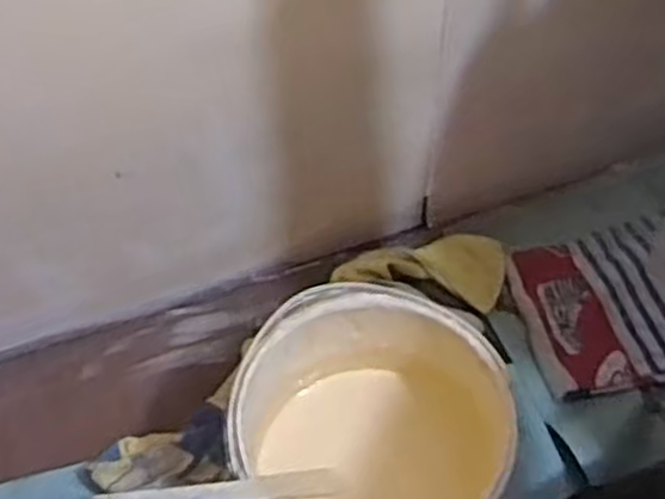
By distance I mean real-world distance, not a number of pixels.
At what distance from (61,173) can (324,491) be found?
30.7 cm

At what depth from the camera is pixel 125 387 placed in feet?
2.705

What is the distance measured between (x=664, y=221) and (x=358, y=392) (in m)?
0.372

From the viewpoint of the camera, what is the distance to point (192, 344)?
817 millimetres

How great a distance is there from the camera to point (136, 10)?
22.90 inches

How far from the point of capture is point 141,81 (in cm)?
63.3

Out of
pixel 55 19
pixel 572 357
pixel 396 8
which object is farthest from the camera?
pixel 572 357

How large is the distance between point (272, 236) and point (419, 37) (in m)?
0.220

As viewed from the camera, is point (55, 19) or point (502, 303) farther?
point (502, 303)

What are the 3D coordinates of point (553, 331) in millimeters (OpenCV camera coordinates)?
(195, 72, 814)

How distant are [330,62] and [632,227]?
1.233ft

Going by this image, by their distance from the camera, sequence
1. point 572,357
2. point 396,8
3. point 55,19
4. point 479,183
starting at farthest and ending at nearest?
point 479,183 > point 572,357 > point 396,8 > point 55,19

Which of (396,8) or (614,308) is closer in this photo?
(396,8)

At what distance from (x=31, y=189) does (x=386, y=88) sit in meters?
0.281

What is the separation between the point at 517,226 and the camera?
0.920 meters

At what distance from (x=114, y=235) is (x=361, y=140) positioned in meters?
0.217

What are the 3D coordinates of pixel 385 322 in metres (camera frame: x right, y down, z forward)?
(0.037, 0.051, 0.641)

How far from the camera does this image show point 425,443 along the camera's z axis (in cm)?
68.6

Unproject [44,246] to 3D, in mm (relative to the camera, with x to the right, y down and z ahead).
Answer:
(-232, -2, 737)

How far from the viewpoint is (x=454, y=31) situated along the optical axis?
2.297ft

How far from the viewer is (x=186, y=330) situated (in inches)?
32.61

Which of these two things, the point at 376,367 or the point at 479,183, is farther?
the point at 479,183

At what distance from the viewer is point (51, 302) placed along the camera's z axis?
78.6 centimetres
